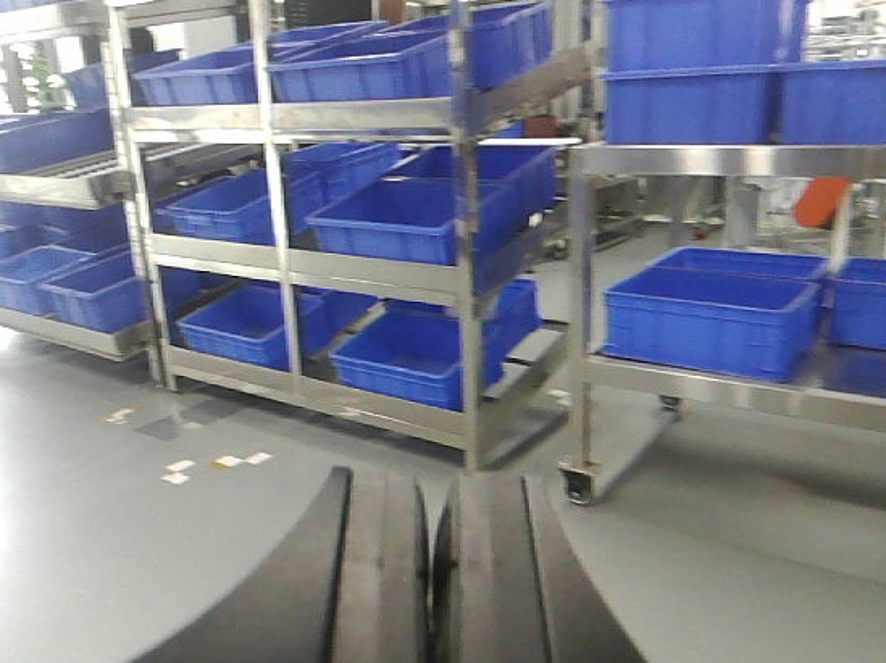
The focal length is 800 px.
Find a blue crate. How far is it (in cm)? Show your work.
Pixel: (707, 321)
Opposite edges: (608, 312), (814, 334)
Span in the image = sqrt((814 - 608)^2 + (334 - 312)^2) = 207 px
Actual span: about 45.1 cm
Distance from the camera = focal length * actual span / span in the image = 800 * 45.1 / 207 = 174.3 cm
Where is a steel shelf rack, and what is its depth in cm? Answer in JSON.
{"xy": [819, 396], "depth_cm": 156.6}
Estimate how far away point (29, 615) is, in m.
1.599
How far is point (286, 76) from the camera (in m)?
2.041
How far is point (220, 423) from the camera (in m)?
2.464
